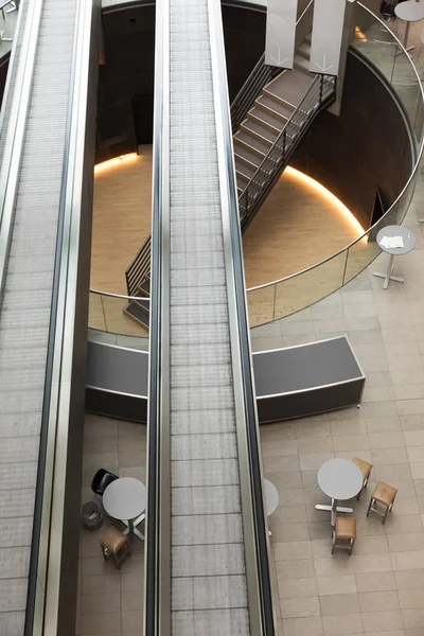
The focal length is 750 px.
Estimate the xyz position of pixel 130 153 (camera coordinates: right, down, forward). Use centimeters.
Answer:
(-251, -509, 2319)

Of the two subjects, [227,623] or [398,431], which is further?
[398,431]

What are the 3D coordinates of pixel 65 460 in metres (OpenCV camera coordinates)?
(-1.73, 1.68, 8.86)

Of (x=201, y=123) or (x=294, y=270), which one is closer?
(x=201, y=123)

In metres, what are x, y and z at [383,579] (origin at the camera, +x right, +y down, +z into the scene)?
(2.42, 3.70, 10.62)

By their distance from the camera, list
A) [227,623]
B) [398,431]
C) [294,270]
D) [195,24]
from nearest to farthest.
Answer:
1. [227,623]
2. [398,431]
3. [195,24]
4. [294,270]

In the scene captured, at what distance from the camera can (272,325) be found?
13.2 metres

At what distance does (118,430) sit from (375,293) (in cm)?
528

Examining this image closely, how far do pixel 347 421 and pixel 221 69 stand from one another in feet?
21.3

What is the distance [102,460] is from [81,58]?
7226 millimetres

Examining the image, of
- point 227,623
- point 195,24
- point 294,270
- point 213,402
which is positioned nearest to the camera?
point 227,623

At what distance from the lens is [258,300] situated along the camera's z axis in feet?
42.9

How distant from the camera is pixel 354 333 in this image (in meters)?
13.2

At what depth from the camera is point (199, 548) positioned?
333 inches

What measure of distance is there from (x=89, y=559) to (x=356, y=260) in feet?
22.9

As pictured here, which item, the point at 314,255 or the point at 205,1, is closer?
the point at 205,1

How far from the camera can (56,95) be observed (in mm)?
13289

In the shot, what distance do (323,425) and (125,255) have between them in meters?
10.00

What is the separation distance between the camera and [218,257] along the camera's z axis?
11039mm

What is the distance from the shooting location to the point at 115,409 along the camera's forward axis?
12.2m

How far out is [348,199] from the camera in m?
21.1

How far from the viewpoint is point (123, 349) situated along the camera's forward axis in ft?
40.5

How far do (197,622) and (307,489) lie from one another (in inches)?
155
